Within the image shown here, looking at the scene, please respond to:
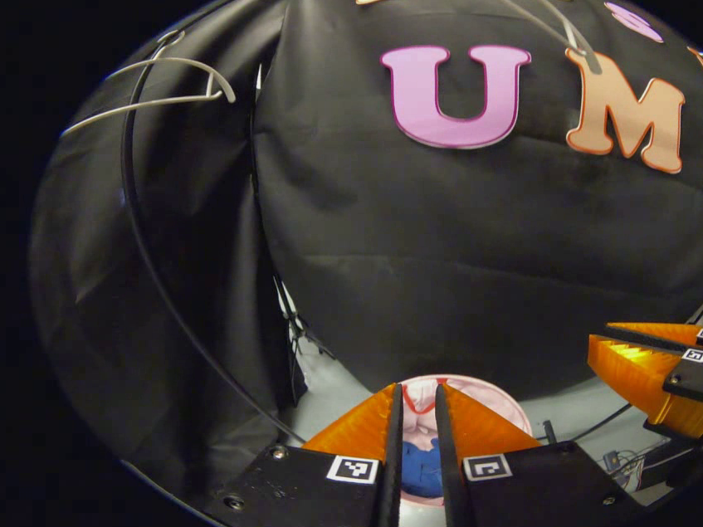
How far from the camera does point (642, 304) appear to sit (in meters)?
0.34

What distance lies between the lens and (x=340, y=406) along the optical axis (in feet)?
2.69

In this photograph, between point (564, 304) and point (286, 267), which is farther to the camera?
point (286, 267)

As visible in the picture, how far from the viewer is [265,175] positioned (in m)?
0.62

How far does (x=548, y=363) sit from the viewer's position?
1.790 feet

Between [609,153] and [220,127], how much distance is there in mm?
844

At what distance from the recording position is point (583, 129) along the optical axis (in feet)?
0.95

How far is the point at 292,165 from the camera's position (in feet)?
1.96

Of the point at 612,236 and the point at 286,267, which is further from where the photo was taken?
the point at 286,267

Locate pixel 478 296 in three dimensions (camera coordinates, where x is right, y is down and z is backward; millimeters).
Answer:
(285, 87, -546)

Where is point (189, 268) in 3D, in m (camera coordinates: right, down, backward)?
(-0.348, 0.009, -0.488)

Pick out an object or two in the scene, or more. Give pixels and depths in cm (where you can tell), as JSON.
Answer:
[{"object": "pale pink round hamper", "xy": [505, 404]}, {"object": "thin dark cable", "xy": [160, 285]}, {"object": "light floor", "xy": [331, 387], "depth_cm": 87.8}, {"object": "white wire hanger", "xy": [180, 100]}]

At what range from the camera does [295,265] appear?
27.66 inches

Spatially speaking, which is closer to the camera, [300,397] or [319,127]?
[319,127]

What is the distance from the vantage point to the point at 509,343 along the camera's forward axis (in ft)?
1.85

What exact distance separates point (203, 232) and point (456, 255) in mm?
555

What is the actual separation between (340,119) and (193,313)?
573 millimetres

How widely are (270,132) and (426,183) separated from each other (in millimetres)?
425
